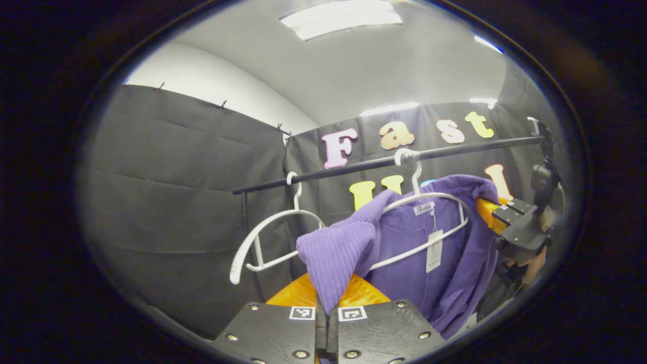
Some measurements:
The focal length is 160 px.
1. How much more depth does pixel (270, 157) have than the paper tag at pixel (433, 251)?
Measured from the camera, pixel (270, 157) sits behind the paper tag at pixel (433, 251) by 103.1 cm.
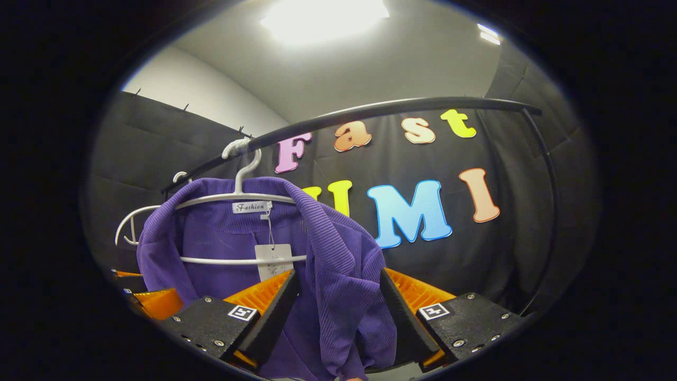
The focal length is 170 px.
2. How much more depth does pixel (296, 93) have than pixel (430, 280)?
Measured from the camera, pixel (296, 93) sits behind pixel (430, 280) by 146.6 cm.
